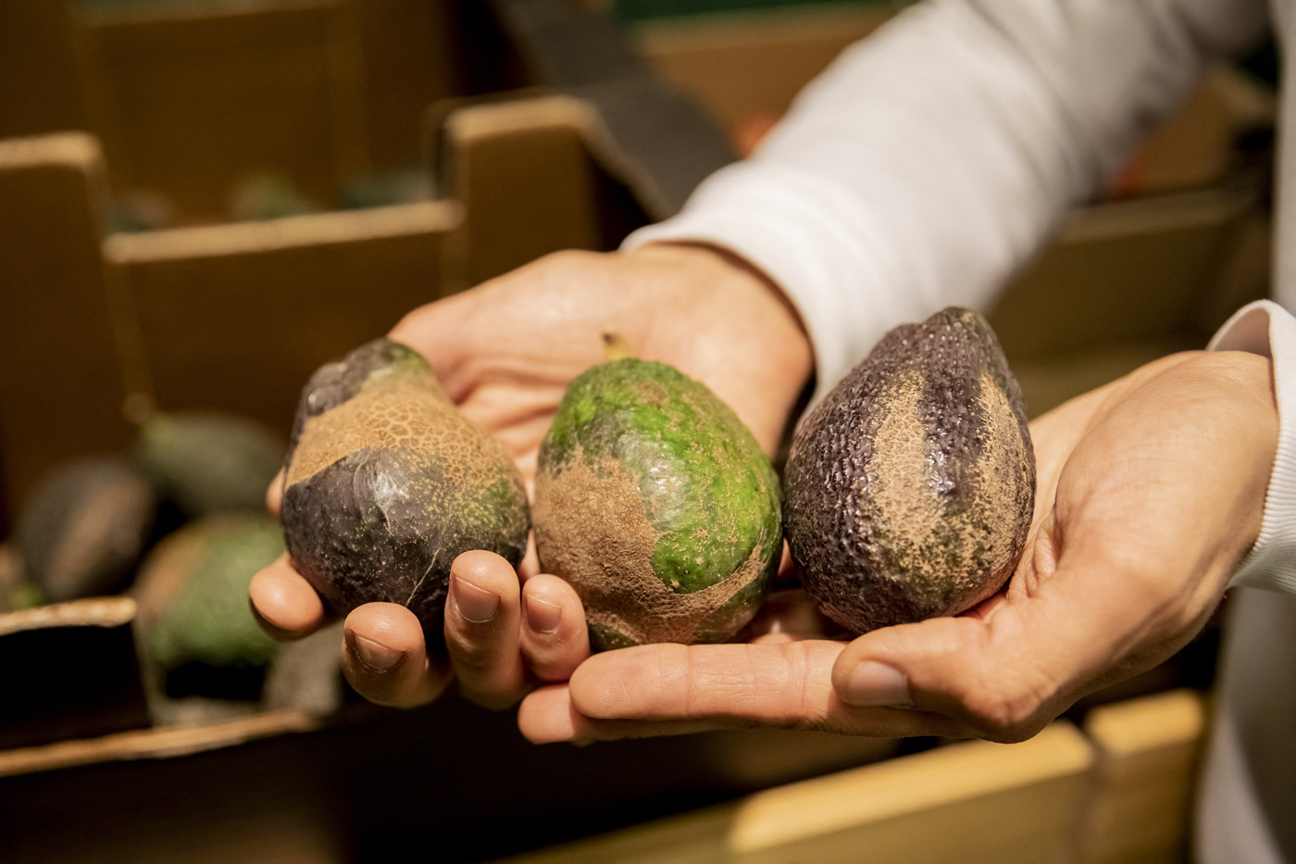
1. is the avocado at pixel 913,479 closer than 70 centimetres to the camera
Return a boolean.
true
